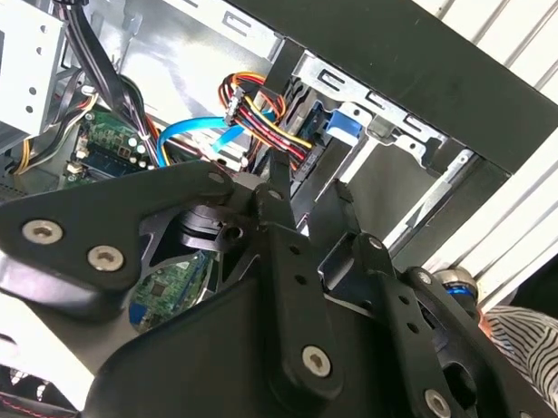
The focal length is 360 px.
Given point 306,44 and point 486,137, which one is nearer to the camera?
point 306,44

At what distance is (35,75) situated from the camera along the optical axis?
0.543 feet

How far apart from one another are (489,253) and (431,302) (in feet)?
1.254

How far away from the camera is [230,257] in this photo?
0.108 m

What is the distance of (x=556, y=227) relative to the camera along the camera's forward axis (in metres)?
0.406

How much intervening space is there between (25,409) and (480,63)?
424 mm

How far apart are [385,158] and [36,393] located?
1.229 ft

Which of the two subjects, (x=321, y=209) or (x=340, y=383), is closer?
(x=340, y=383)

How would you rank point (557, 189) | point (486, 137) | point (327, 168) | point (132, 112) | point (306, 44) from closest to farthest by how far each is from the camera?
point (306, 44) < point (486, 137) < point (327, 168) < point (132, 112) < point (557, 189)

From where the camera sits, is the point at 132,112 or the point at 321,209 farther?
the point at 132,112

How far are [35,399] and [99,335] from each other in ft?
1.144

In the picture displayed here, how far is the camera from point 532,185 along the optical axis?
37.9 centimetres

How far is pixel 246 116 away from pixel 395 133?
0.079m

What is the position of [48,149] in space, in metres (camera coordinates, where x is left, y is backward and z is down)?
(0.216, -0.335, -0.056)

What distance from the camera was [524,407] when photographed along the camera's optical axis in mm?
80

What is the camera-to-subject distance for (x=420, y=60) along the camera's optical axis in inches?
5.88

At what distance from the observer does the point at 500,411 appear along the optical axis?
7.8 cm

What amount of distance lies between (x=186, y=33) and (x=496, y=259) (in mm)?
425

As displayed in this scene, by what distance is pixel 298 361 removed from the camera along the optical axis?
62 millimetres

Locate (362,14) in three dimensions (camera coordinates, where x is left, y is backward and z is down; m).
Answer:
(-0.033, -0.141, -0.077)

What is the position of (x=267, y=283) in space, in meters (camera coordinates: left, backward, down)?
(0.003, -0.081, 0.017)

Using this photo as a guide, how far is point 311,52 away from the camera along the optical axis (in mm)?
152

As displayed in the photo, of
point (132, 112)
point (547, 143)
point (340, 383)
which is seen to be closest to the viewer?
point (340, 383)
